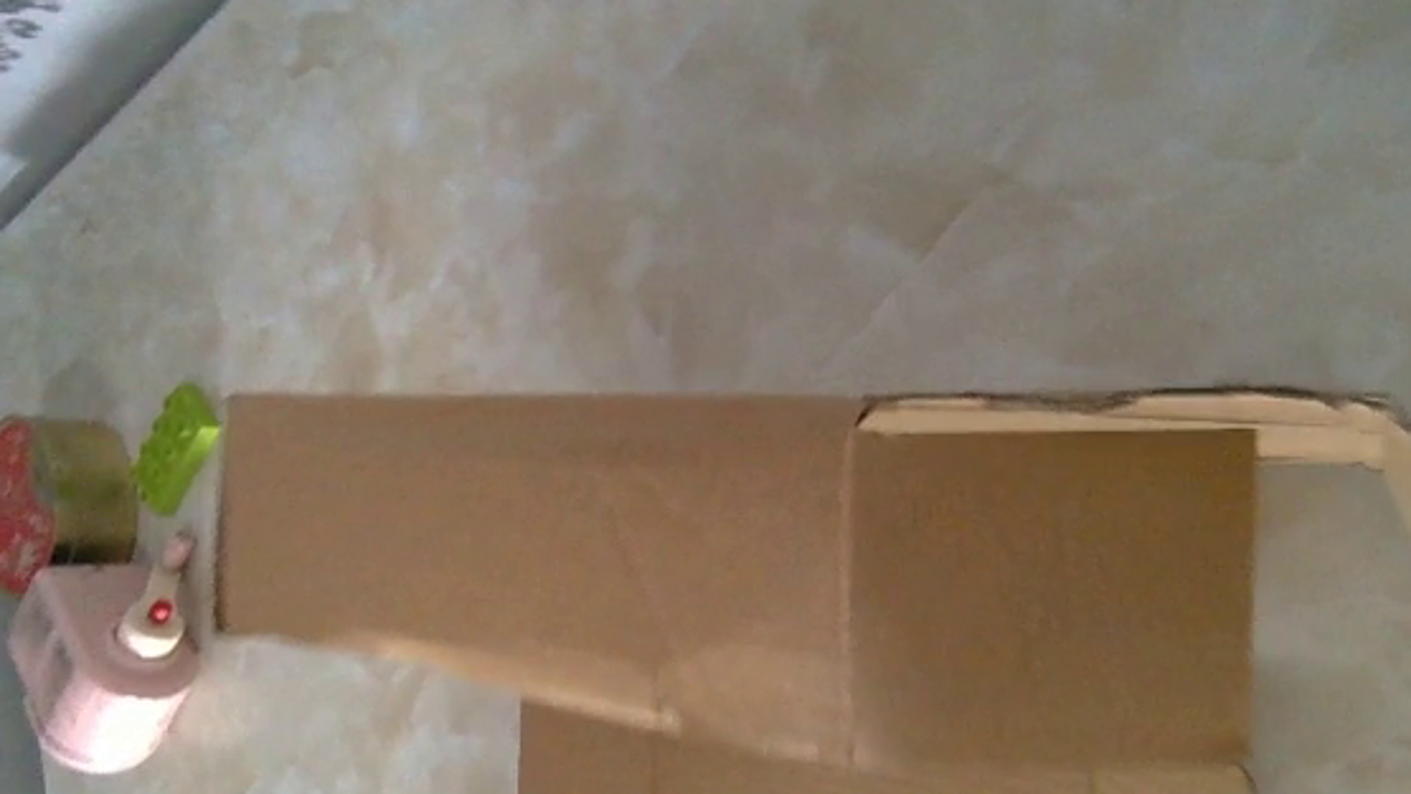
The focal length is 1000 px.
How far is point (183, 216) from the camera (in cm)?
50.0
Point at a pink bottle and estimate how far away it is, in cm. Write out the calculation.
Location: (102, 653)
Opposite edges: (93, 567), (140, 762)
Apparent size = sqrt((140 - 93)^2 + (762 - 567)^2) = 201 px
Physical size ≈ 9.8 cm
Depth = focal length * physical size / apparent size = 1000 * 9.8 / 201 = 48.8 cm
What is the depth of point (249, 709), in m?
0.47
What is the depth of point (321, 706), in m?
0.44
